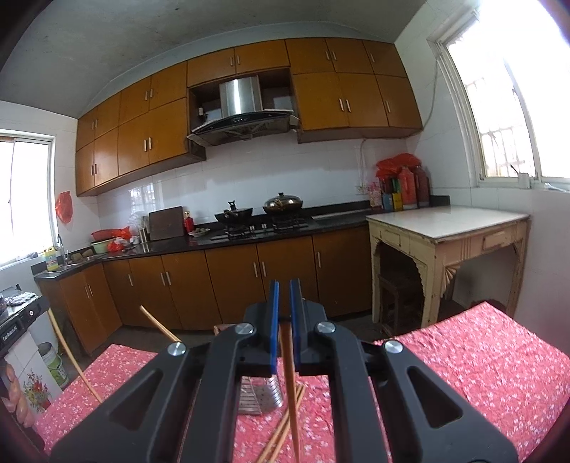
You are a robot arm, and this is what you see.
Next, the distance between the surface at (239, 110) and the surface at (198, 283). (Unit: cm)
It's about 136.1 centimeters.
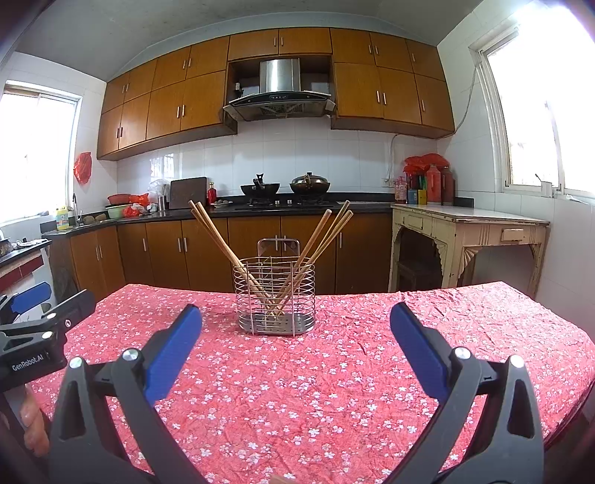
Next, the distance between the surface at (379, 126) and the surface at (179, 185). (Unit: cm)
It's about 191.8 centimeters.
